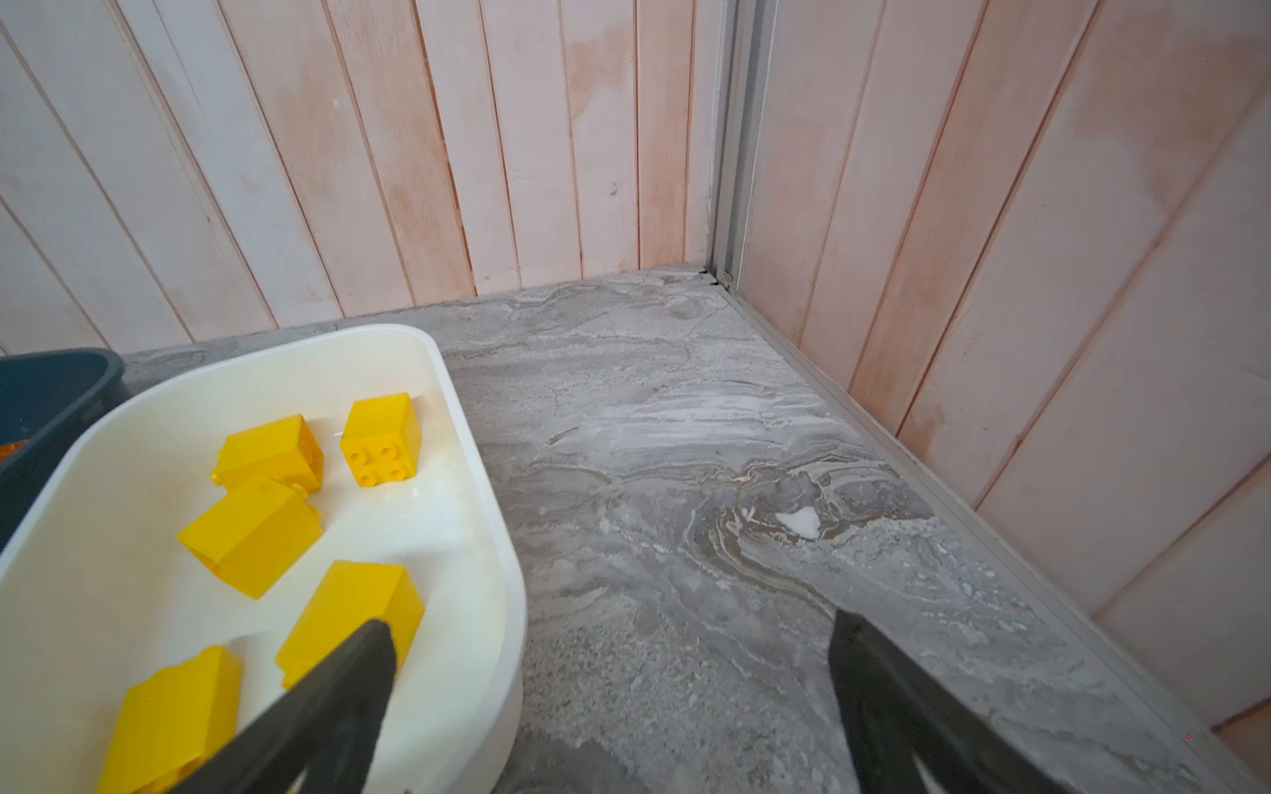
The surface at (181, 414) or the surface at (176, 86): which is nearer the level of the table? The surface at (181, 414).
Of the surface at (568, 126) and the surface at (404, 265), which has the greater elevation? The surface at (568, 126).
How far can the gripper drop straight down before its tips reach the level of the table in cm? About 9.9 cm.
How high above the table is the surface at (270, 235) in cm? About 6.5 cm.
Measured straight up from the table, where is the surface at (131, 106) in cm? About 16.7 cm.
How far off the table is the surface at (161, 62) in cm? About 19.3 cm.
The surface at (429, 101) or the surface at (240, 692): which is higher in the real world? The surface at (429, 101).
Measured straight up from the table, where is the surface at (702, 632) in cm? About 0.0 cm.
